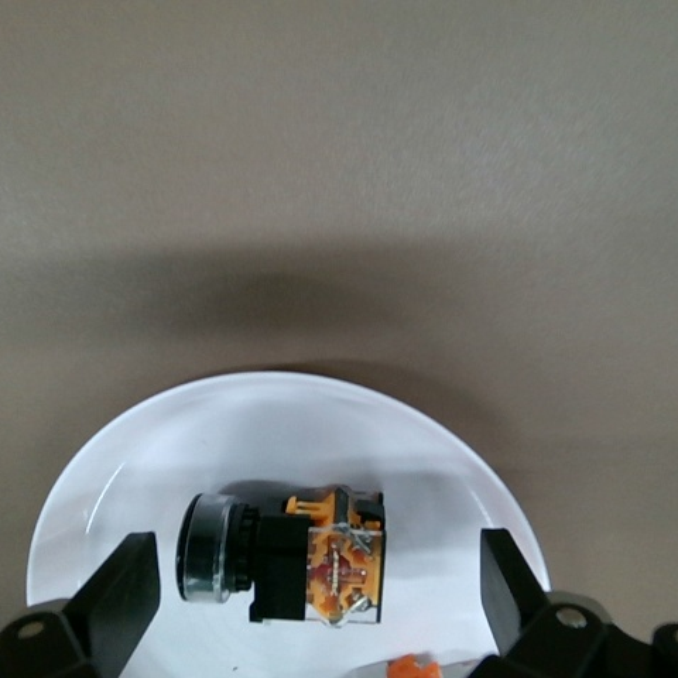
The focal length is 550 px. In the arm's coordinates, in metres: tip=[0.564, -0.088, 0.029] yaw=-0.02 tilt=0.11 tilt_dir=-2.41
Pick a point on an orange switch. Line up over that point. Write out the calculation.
Orange switch: pixel (283, 558)
Spot straight below the gripper: (330, 492)
Error right in the image ~ -0.014 m
Error up in the image ~ -0.013 m
Image right, in the arm's axes = (cos(yaw), sin(yaw)) = (cos(-0.02), sin(-0.02)) = (1.000, -0.020)
Image up, in the arm's axes = (-sin(yaw), cos(yaw)) = (0.020, 1.000)
Move = error right * image right + error up * image up = -0.014 * (1.000, -0.020) + (-0.013) * (0.020, 1.000) = (-0.014, -0.013) m
New position = tip + move = (0.564, -0.088) + (-0.014, -0.013) = (0.550, -0.101) m
Length of the move = sqrt((-0.014)**2 + (-0.013)**2) = 0.019 m
Lined up before moving (within 0.02 m)? 0.019 < 0.02, so yes
